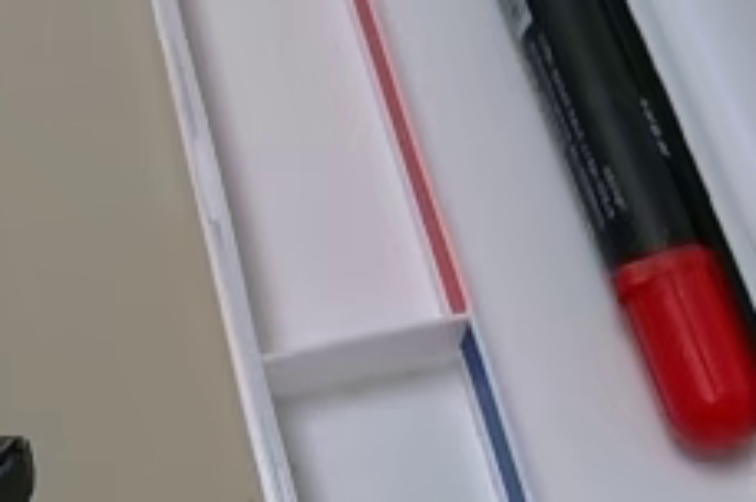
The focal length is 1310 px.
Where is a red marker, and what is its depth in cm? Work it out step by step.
Position in the image: (668, 275)
Opposite edges: (572, 175), (661, 139)
Size in pixels = √((661 - 572)² + (175 - 139)²) = 96 px
Actual size ≈ 1.7 cm
Distance from the camera = focal length × actual size / size in pixels = 1310 × 1.7 / 96 = 23.2 cm
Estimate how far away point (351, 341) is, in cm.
22.0
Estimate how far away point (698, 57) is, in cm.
24.0
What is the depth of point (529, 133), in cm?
24.6
